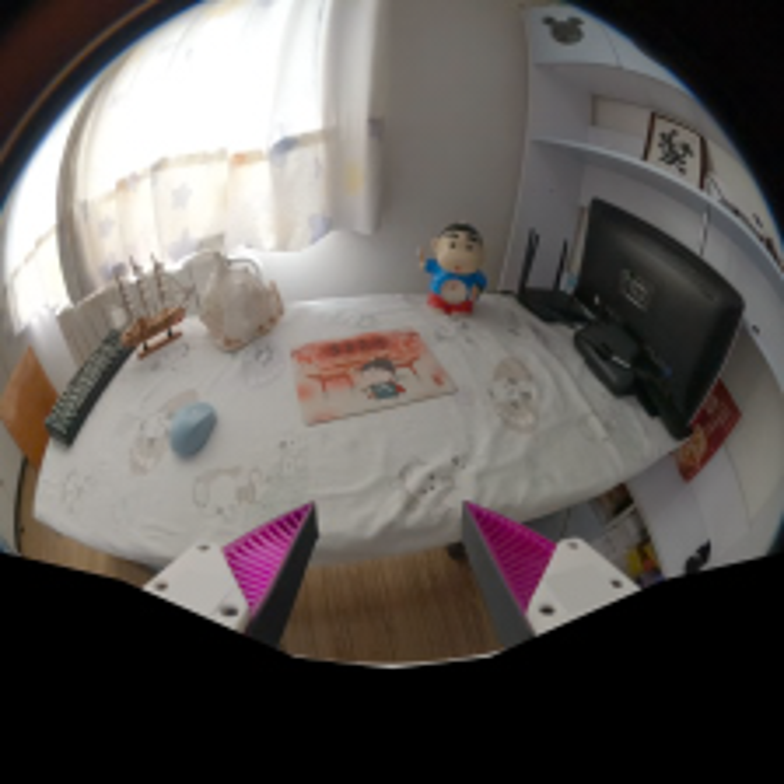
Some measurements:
**Question:** I'm curious how long the flat orange-red mat is. Measure in centimetres. Number only.
**Answer:** 26.1

**Question:** Which is the far one, the flat orange-red mat or the table?
**Answer:** flat orange-red mat

**Question:** Please give distance of the table near (351, 474) from the mouse near (194, 432). Measure in centimetres. Number only.
**Answer:** 24.2

**Question:** How far off is the mouse from whoever took this picture, in centimetres? Number only.
**Answer:** 37.7

